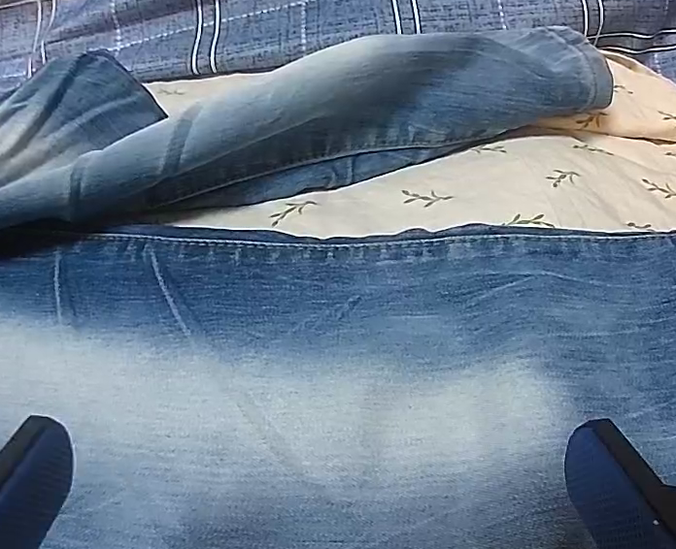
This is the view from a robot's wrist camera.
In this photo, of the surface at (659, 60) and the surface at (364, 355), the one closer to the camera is the surface at (364, 355).
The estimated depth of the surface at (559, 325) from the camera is 236 mm.
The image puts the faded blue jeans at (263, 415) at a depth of 211 mm.
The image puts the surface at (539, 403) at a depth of 210 mm.
